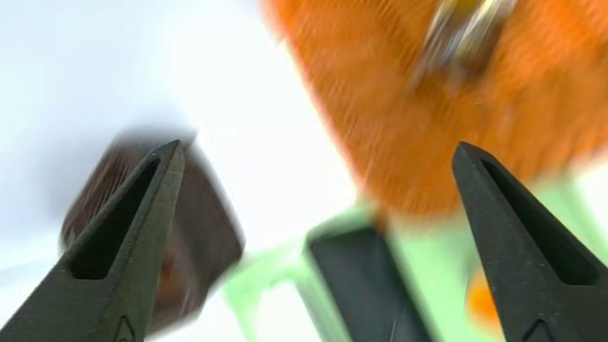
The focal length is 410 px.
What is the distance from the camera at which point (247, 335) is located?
1.628ft

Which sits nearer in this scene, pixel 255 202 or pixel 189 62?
pixel 189 62

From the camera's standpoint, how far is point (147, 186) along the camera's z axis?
0.096 metres

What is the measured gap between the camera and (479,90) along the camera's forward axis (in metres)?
0.274

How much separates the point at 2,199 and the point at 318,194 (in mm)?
364

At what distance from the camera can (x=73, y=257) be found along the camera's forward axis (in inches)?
2.92

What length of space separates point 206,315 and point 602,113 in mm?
505

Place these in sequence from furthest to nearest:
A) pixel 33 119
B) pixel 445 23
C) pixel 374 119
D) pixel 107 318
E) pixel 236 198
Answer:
pixel 236 198 > pixel 33 119 > pixel 374 119 > pixel 445 23 > pixel 107 318

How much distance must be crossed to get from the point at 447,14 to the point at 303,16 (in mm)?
90

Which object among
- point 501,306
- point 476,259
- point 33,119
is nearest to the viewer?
point 501,306

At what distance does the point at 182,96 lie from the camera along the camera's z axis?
1.333 ft

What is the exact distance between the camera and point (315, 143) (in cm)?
38.7

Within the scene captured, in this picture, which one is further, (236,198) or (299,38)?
(236,198)

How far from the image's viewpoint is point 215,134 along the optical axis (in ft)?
1.592

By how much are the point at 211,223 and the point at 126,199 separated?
0.352 meters

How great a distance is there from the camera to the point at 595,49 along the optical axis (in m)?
0.234

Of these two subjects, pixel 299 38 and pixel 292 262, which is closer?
pixel 299 38

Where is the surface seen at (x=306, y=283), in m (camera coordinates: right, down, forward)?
(0.002, 0.114, 0.415)

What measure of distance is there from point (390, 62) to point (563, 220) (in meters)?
0.151

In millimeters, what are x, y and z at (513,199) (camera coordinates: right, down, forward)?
(49, 7, 97)

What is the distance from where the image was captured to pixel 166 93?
38.7cm

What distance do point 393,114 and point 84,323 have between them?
24.3 cm

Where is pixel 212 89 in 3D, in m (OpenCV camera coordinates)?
(-0.096, -0.085, 0.421)
